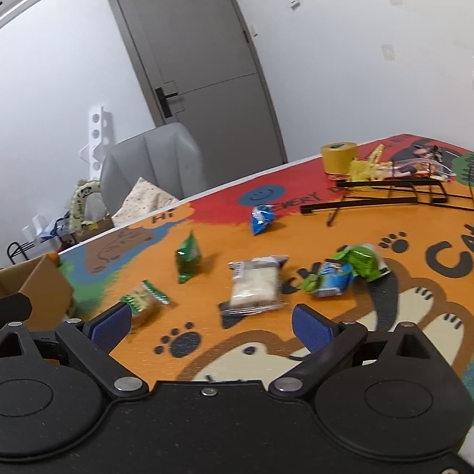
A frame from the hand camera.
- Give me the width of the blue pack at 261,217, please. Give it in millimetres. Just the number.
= 36
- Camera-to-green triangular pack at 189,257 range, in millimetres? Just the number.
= 352
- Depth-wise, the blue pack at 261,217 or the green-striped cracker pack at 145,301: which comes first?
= green-striped cracker pack
